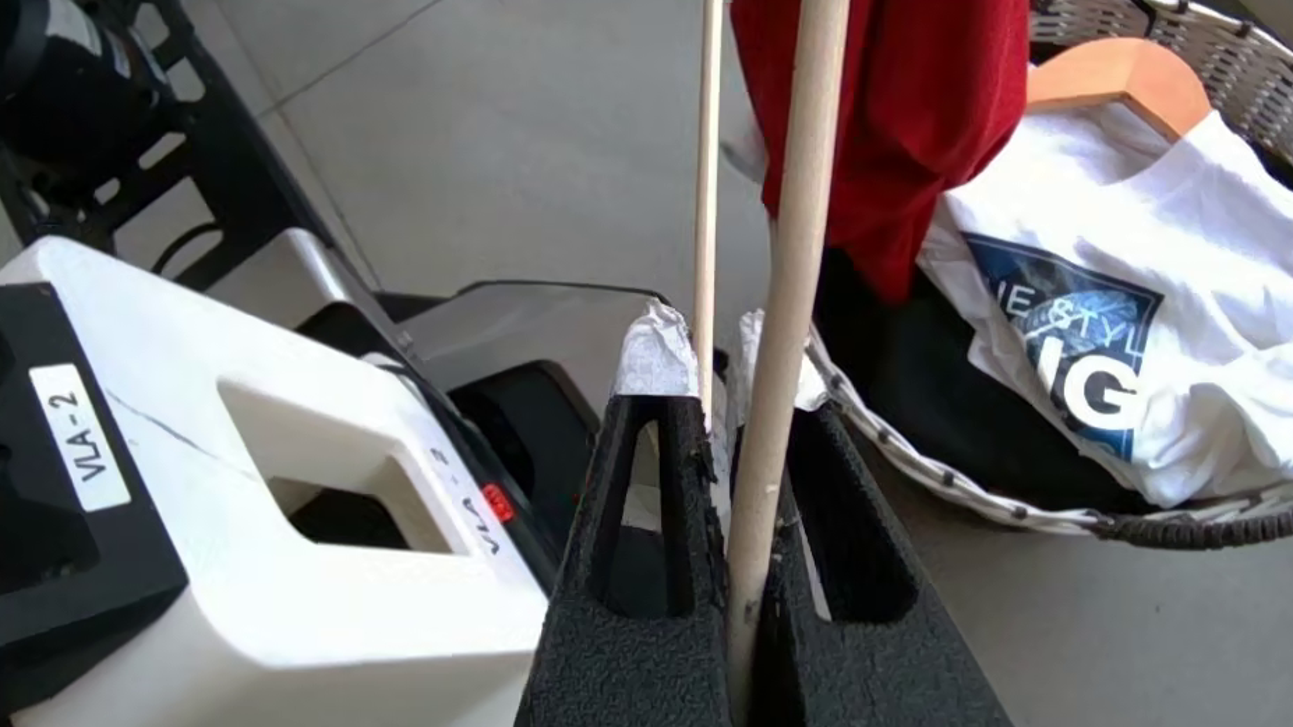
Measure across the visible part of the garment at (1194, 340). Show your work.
True size ≈ 19.6 cm
Edge pixels: (1115, 475), (1285, 189)
Size in the image = √((1285 - 1115)² + (475 - 189)²) = 333 px
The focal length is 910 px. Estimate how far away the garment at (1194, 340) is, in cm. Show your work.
Distance = focal length · true size / size in the image = 910 · 19.6 / 333 = 53.6 cm
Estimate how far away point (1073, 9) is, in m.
0.611
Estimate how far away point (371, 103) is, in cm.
108.3
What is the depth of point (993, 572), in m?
0.830
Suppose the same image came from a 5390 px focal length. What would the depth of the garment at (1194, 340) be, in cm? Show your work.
Distance = focal length · true size / size in the image = 5390 · 19.6 / 333 = 317.2 cm
